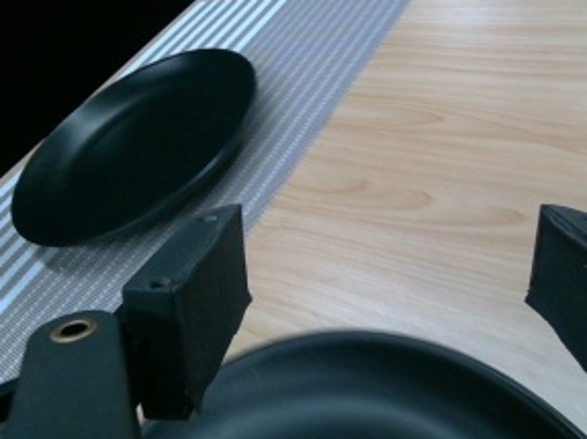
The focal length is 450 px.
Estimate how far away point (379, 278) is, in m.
0.226
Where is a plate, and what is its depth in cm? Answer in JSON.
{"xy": [148, 139], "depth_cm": 37.0}
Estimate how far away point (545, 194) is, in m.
0.224
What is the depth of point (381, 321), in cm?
21.0
